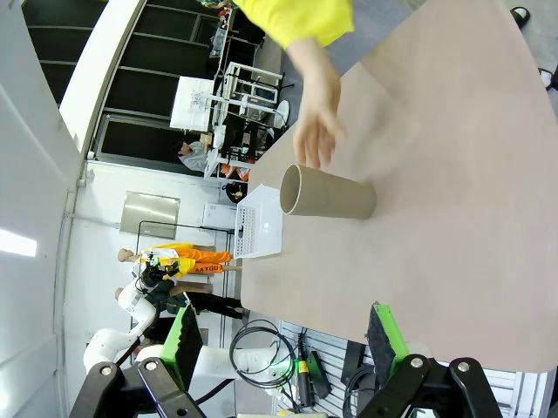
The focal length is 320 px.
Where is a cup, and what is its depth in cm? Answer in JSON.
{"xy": [312, 192], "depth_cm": 49.0}
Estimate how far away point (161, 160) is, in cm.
443.4
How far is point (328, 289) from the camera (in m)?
0.66
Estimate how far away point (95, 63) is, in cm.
382.5
